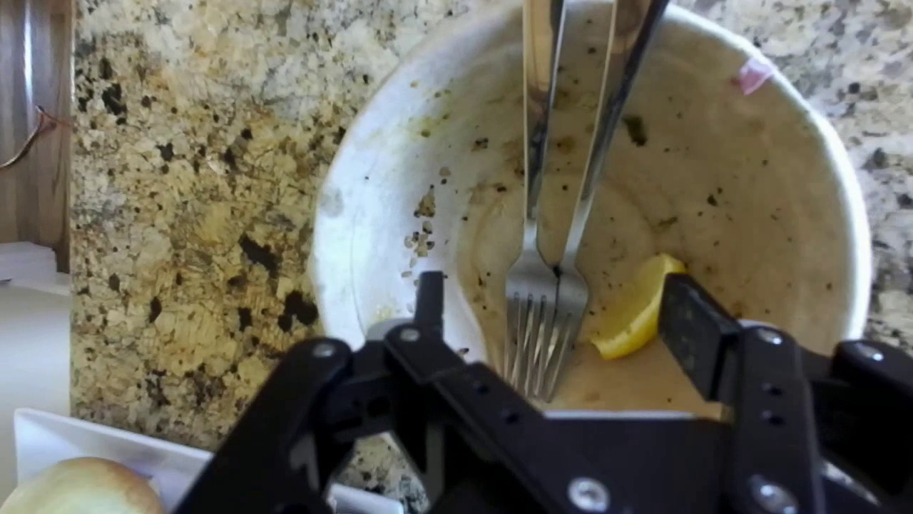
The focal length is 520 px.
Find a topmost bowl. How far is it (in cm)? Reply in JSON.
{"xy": [756, 215], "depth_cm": 20.5}
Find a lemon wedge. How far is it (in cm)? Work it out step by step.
Position in the image: (635, 318)
Edge pixels: (606, 359), (676, 259)
Apparent size = √((676 − 606)² + (359 − 259)²) = 122 px
Actual size ≈ 5.6 cm
Distance from the camera = focal length × actual size / apparent size = 520 × 5.6 / 122 = 23.9 cm
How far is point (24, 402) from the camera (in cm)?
96.9
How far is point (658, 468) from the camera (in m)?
0.084
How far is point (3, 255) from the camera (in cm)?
155.6
